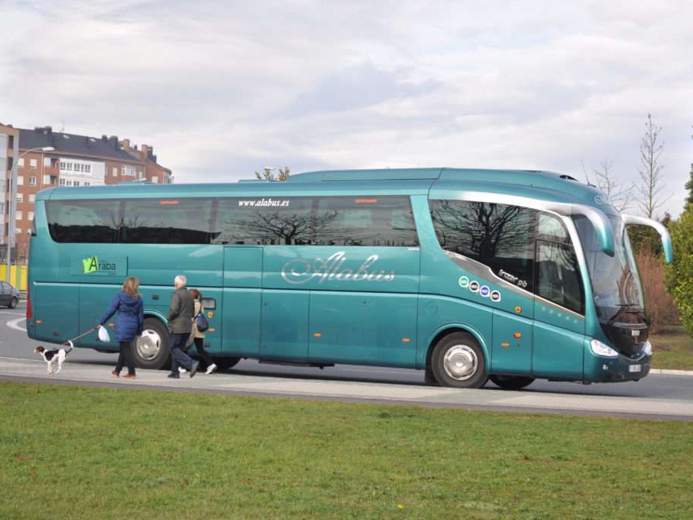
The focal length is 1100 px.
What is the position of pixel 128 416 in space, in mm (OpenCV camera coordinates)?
(-2307, 1656, 11655)

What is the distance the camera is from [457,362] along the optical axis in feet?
57.7

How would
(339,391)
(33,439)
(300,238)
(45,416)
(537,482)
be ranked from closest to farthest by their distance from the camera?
(537,482), (33,439), (45,416), (339,391), (300,238)

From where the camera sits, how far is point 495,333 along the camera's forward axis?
17.1 metres

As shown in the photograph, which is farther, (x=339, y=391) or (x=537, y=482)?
(x=339, y=391)

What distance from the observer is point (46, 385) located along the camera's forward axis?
49.4ft

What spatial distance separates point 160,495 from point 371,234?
11382 mm

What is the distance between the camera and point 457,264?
17.5m

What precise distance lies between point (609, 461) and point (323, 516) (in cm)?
354

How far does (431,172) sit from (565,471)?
10298 mm

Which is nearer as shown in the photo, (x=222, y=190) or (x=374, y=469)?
(x=374, y=469)

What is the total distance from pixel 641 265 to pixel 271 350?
18459 mm

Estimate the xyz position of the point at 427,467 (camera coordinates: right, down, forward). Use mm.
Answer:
(648, 1659, 8797)

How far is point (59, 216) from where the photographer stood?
21467 millimetres

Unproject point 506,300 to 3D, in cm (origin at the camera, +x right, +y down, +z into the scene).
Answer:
(249, 62, 1706)

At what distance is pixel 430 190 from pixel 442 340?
2.46 metres

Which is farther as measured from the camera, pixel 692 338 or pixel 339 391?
pixel 692 338

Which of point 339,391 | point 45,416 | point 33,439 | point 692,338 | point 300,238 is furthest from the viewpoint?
point 692,338

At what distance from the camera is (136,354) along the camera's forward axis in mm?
20608

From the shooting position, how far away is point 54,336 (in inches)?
838

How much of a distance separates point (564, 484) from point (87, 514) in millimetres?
3535

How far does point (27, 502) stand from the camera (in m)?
6.90

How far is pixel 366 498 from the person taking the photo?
738 centimetres
